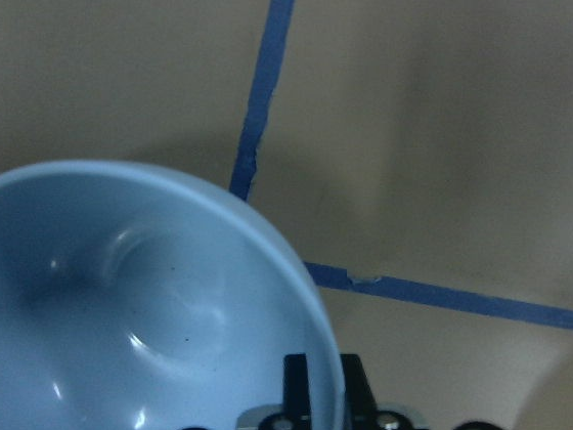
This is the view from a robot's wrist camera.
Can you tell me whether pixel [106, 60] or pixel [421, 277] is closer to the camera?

pixel [106, 60]

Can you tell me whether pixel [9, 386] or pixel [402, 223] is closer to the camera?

pixel [9, 386]

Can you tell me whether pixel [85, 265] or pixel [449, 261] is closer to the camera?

pixel [85, 265]

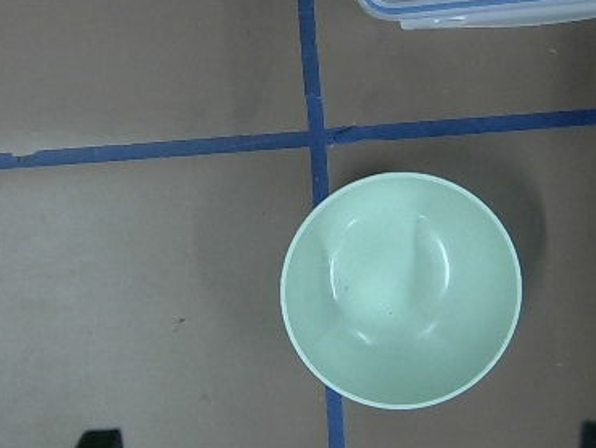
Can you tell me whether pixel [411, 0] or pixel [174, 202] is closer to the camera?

pixel [411, 0]

